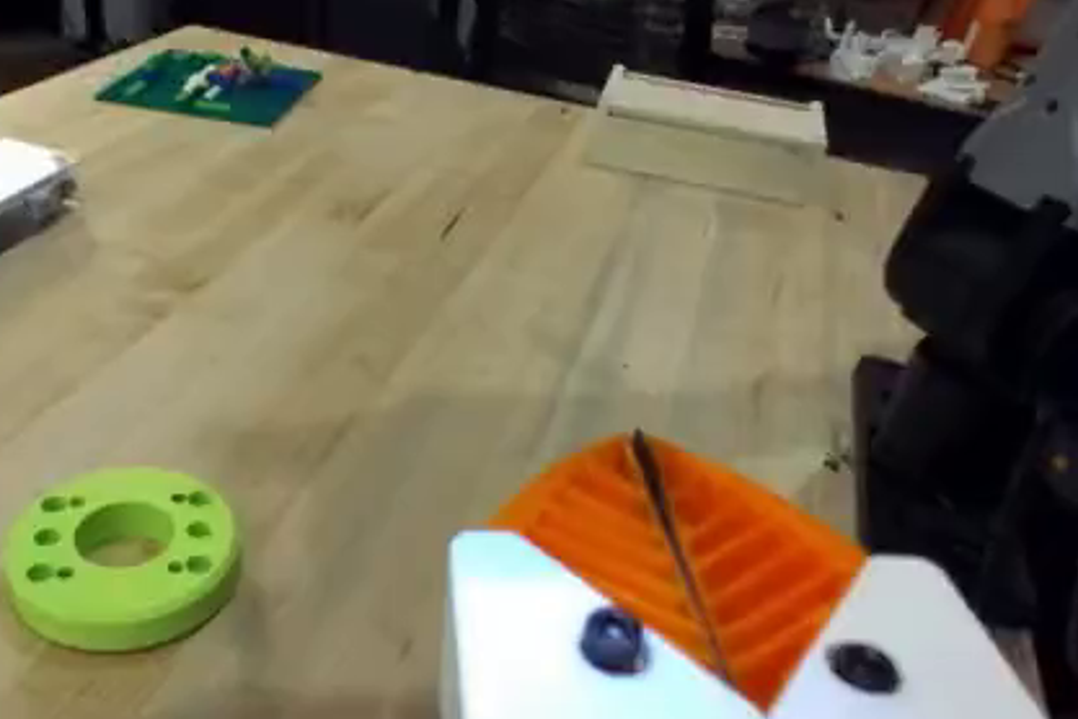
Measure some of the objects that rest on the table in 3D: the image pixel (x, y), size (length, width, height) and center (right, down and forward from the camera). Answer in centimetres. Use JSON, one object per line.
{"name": "green plastic ring", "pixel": [190, 572], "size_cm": [8.3, 8.2, 2.1], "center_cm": [-16.0, 8.0, 34.5]}

